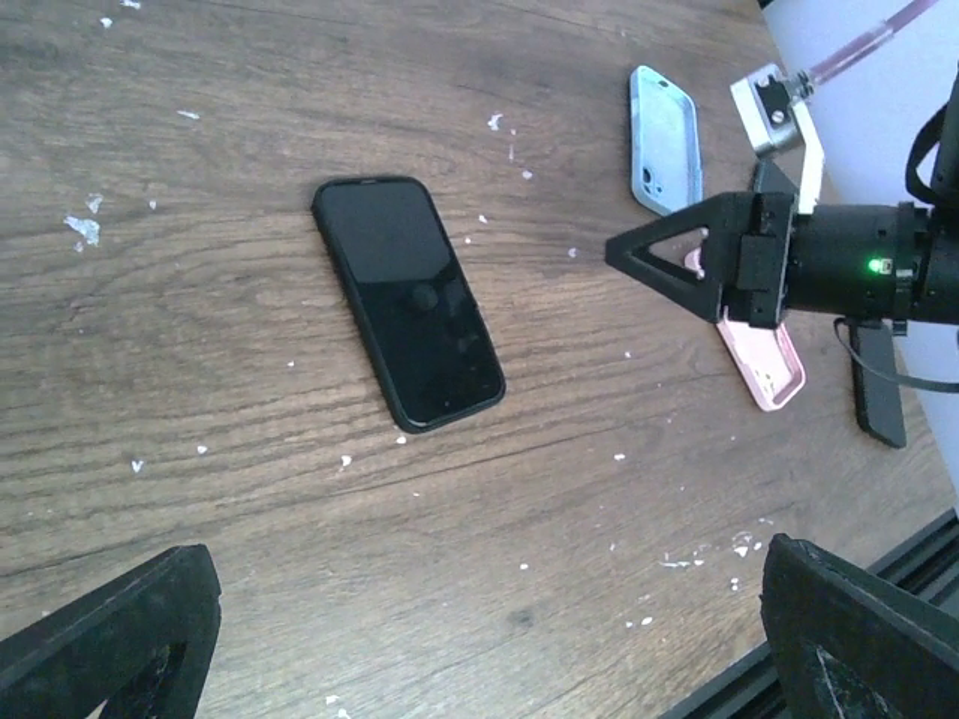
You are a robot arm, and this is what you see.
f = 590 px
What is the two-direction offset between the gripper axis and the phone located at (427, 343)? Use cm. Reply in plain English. Aligning the claw with the phone located at (427, 343) in the gripper's own frame takes 3.4cm left and 5.9cm down.
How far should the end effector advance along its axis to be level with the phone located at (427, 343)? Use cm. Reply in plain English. The gripper's remaining advance to be level with the phone located at (427, 343) is 23.8cm.
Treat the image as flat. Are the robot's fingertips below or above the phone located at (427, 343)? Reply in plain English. In the image, the robot's fingertips are below the phone located at (427, 343).
